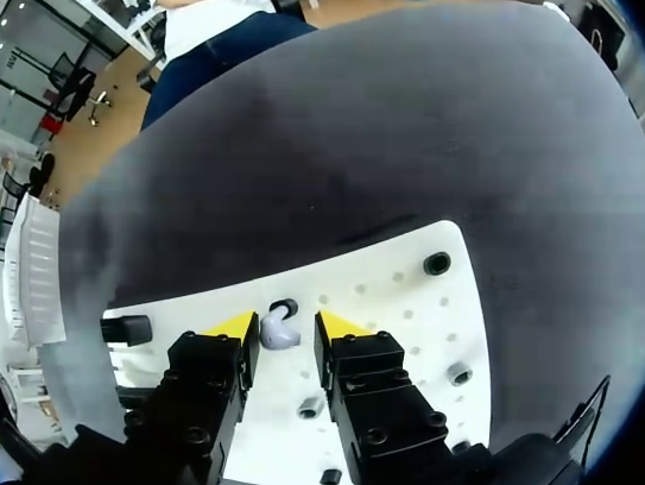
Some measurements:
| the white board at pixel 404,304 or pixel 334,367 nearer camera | Pixel 334,367 |
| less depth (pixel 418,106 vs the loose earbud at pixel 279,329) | The loose earbud at pixel 279,329 |
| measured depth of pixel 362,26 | 15.9 centimetres |
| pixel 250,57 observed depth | 50.2 centimetres |
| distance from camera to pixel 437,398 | 11.0 centimetres |
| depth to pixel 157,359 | 15.1 centimetres |
